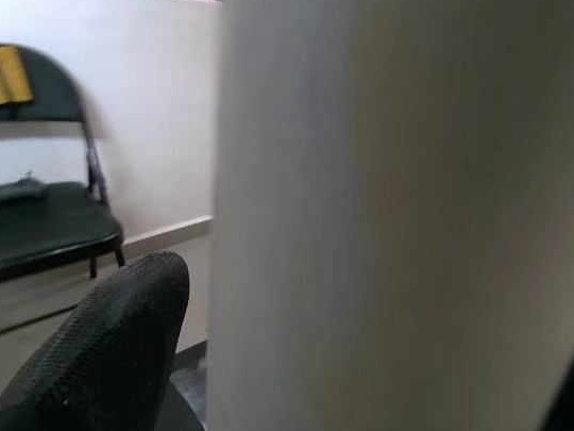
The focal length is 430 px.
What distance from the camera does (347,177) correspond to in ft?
0.112

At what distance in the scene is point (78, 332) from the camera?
0.064 meters

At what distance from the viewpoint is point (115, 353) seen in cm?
6.4

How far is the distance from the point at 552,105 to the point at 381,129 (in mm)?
12

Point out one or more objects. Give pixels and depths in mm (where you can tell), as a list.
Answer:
- black folding chair [24,224]
- leg [408,234]: 34 mm

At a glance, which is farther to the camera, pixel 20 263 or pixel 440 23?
pixel 20 263

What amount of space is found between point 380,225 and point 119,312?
1.99 inches

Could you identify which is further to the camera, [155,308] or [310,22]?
[155,308]

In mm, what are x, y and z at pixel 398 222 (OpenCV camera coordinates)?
(9, 1, 34)

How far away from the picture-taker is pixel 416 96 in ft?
0.100

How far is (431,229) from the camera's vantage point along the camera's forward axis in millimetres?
34

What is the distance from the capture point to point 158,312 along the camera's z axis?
7.8cm

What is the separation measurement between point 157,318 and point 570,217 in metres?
0.065

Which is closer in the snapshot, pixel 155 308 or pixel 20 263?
pixel 155 308

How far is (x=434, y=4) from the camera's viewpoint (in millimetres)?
28

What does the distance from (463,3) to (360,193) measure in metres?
0.015

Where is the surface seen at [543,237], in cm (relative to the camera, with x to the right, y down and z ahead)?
(2.1, 0.2, 3.5)

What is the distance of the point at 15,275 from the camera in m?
0.845
